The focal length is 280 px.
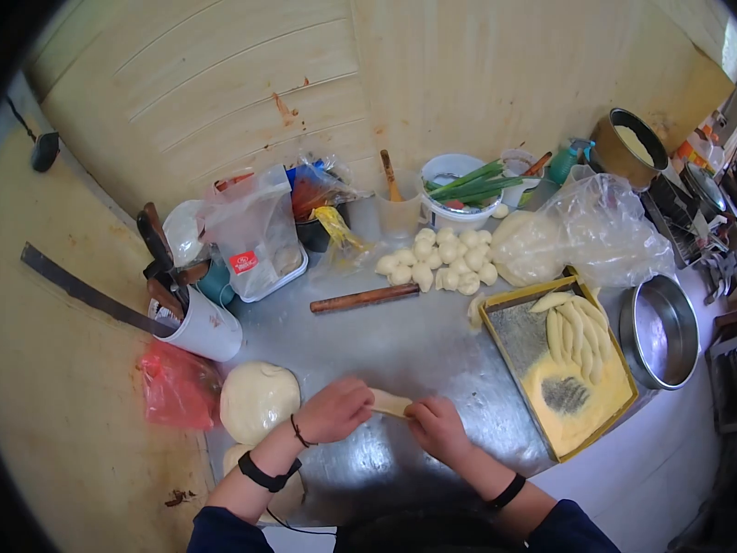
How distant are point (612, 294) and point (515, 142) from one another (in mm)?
523

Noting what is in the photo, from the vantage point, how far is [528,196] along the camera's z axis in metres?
0.661

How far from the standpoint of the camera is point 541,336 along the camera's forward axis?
53.9 cm

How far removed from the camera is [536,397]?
18.57 inches

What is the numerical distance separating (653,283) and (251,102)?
1.148m

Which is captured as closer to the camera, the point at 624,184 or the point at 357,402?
the point at 357,402

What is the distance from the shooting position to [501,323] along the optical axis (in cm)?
57.0

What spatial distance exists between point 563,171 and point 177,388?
1178 millimetres

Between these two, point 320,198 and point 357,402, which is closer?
point 357,402

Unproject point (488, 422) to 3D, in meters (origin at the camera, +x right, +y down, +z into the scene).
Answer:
(0.242, 0.302, 0.489)

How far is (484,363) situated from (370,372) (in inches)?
9.39

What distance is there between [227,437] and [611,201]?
1.076 meters

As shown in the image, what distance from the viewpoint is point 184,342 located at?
44.0cm

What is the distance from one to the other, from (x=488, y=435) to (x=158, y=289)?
2.109 feet

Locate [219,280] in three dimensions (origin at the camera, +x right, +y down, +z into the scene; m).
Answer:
(-0.352, 0.009, 0.603)

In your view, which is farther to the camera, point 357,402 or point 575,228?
point 575,228

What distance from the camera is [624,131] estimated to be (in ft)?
1.681

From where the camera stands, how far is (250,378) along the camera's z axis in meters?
0.529

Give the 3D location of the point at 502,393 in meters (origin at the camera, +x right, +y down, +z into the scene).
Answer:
(0.275, 0.247, 0.506)

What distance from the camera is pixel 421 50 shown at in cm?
39.9

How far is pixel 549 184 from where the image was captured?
76.0 cm
